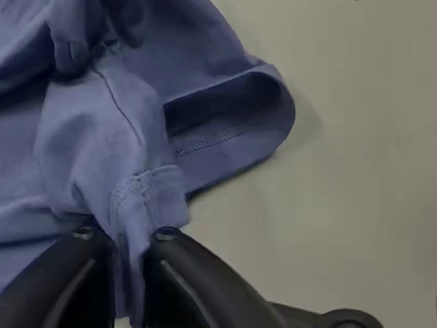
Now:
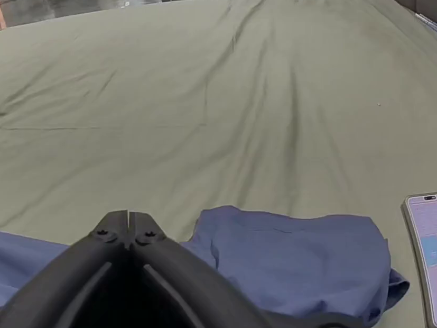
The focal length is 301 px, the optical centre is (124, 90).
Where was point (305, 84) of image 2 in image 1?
out of view
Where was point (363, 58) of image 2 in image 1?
out of view
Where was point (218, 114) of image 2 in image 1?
hidden
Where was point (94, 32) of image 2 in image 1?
out of view
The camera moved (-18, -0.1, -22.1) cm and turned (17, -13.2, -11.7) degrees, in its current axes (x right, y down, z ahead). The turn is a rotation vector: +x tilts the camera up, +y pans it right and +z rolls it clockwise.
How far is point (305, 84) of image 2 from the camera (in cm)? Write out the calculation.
In image 1: out of view, so can't triangulate
Estimated depth ≈ 45.2 cm
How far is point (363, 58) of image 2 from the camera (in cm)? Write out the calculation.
In image 1: out of view, so can't triangulate
Estimated depth ≈ 47.6 cm
